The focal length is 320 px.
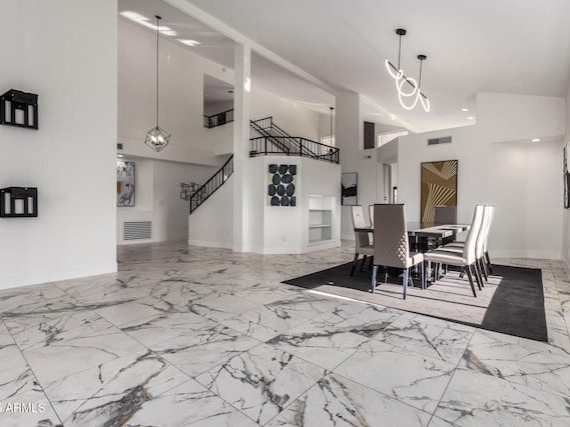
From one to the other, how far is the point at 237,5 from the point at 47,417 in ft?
20.3

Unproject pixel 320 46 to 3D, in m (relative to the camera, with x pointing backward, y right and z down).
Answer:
(-6.64, 0.73, -3.47)

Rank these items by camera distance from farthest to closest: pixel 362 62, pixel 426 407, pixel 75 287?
1. pixel 362 62
2. pixel 75 287
3. pixel 426 407

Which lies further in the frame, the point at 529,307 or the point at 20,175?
the point at 20,175

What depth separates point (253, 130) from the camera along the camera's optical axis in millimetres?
11335

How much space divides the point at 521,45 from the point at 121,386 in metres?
5.98

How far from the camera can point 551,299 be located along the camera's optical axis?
3.50 meters

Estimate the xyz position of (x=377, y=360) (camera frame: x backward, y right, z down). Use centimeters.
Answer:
(-210, 61, 97)

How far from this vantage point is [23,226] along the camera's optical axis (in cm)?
408

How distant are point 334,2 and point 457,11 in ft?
5.76

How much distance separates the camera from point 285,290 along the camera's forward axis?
391 cm

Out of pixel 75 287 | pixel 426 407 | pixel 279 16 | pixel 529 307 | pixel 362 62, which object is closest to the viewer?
pixel 426 407

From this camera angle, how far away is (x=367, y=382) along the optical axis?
6.03 ft

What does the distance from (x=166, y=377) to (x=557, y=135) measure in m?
7.31

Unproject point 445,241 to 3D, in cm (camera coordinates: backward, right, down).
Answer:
(-526, 267, 47)

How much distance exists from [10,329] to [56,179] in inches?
90.7

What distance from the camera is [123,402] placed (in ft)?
5.47

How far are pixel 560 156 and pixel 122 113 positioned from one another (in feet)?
32.7

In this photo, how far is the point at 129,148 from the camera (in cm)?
830

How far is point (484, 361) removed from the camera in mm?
2091

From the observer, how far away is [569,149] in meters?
4.87

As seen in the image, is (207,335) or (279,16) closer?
(207,335)

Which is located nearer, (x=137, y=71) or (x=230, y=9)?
(x=230, y=9)
